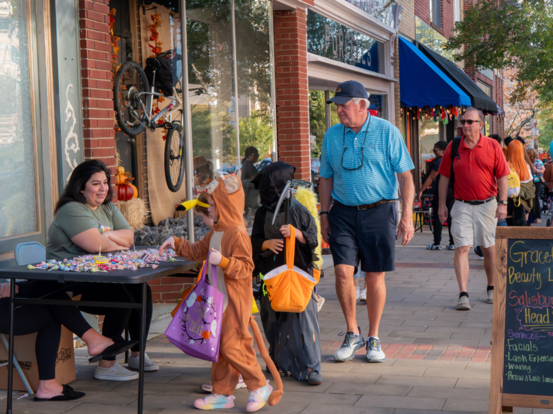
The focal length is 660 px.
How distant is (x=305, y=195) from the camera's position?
20.5 feet

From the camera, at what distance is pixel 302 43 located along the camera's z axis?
952 centimetres

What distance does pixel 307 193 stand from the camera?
20.6 ft

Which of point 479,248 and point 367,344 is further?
point 479,248

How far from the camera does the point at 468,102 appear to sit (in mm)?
14704

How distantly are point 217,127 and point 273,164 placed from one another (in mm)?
3925

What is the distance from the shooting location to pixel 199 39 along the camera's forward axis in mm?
8127

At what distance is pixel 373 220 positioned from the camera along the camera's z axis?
503 cm

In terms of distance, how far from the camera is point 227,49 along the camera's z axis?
338 inches

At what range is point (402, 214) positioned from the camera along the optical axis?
16.8 feet

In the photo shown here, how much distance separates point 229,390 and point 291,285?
2.51ft

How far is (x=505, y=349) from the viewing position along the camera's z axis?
3688 millimetres

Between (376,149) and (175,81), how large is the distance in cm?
385

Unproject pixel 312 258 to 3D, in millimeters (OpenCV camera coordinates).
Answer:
(249, 357, 4624)

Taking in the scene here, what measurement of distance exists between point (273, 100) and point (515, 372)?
6.44 meters

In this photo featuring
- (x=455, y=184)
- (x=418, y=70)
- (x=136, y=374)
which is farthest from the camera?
(x=418, y=70)

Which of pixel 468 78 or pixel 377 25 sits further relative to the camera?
pixel 468 78

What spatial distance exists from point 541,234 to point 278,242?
167cm

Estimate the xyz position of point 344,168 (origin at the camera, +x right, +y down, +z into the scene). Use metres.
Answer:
(0.52, -0.30, 5.13)

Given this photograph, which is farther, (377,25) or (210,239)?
(377,25)

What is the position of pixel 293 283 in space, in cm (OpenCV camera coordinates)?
(11, 50, 428)

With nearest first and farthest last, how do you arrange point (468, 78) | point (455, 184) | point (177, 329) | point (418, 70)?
point (177, 329)
point (455, 184)
point (418, 70)
point (468, 78)

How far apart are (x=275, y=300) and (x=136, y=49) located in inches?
201
